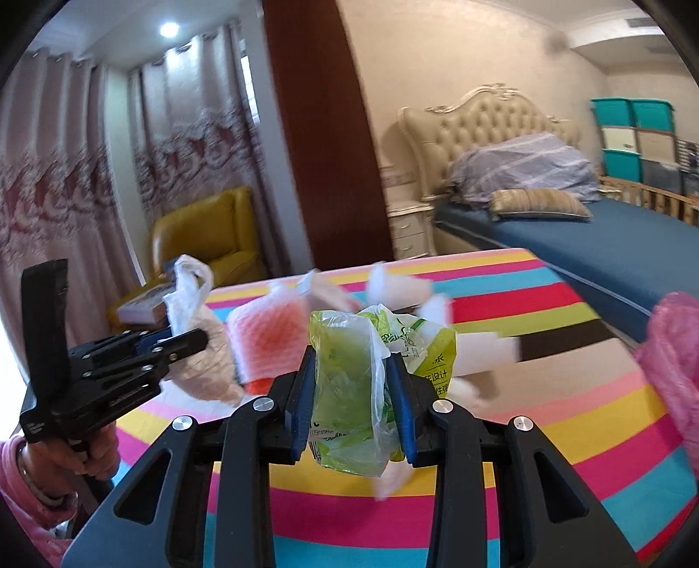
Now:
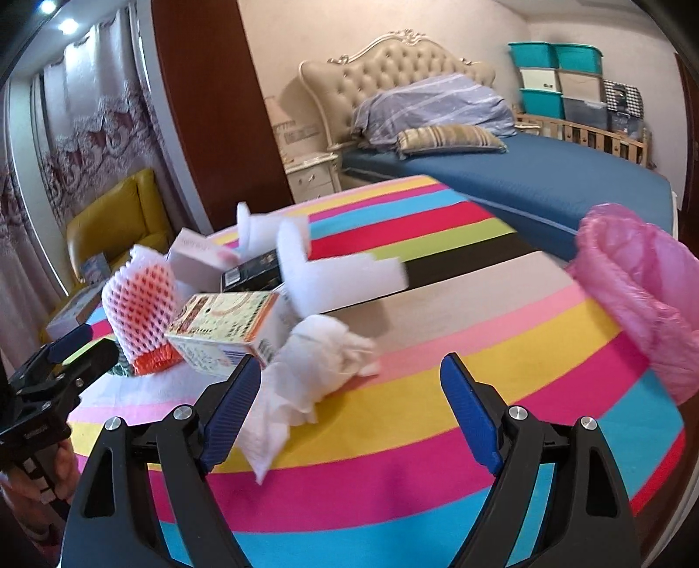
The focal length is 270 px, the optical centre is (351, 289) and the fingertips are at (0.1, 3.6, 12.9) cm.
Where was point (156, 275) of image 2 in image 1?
[293, 313]
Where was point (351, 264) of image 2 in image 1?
[485, 340]
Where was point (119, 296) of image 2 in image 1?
[254, 322]
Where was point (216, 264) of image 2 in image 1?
[344, 309]
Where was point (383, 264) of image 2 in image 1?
[505, 342]
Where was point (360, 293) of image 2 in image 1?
[485, 363]
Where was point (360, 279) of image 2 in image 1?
[487, 352]
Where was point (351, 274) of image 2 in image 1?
[485, 349]
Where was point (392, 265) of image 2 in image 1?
[511, 344]
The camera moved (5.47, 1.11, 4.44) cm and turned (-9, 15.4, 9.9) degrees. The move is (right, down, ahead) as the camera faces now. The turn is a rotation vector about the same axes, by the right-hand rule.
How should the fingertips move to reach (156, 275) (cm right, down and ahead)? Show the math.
Match in image 1: (293, 313)
Lens distortion: too large to triangulate
Estimated depth ≈ 20.1 cm
Right of the camera ≈ -18.0 cm
Down from the camera ≈ -1.3 cm
From the fingertips = (right, down, depth) − fingertips = (-18.0, -1.3, 20.1) − (0.1, 3.6, 12.9) = (-18.1, -4.9, 7.2) cm
Would closing now pinch that exact spot? no
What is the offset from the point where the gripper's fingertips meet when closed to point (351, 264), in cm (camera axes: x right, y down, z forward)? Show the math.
Match in image 1: (485, 340)
Lens distortion: too large to triangulate
Estimated depth ≈ 18.5 cm
Right of the camera = (x − centre x) × depth ÷ focal length = (351 − 351) × 18.5 ÷ 270 = 0.0 cm
Down from the camera = (y − centre y) × depth ÷ focal length = (264 − 289) × 18.5 ÷ 270 = -1.7 cm
From the fingertips = (right, down, depth) − fingertips = (0.0, -1.7, 18.5) − (0.1, 3.6, 12.9) = (-0.1, -5.3, 5.6) cm
Would closing now pinch that exact spot? no
